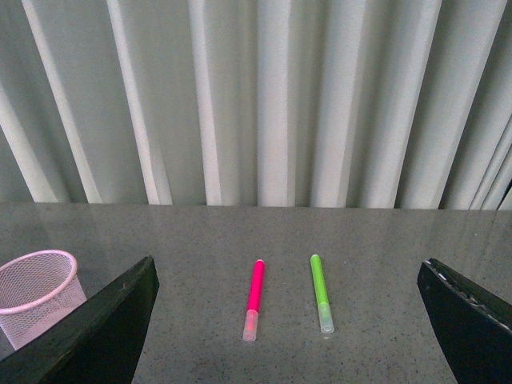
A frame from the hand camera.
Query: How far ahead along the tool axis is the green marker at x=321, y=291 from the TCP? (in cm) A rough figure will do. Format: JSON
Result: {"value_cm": 23}
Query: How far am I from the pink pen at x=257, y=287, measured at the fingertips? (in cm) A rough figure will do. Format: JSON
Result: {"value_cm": 35}
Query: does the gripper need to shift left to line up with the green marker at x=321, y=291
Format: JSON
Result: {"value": false}
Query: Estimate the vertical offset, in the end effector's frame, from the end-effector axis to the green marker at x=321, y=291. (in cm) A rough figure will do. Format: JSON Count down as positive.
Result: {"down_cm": 26}
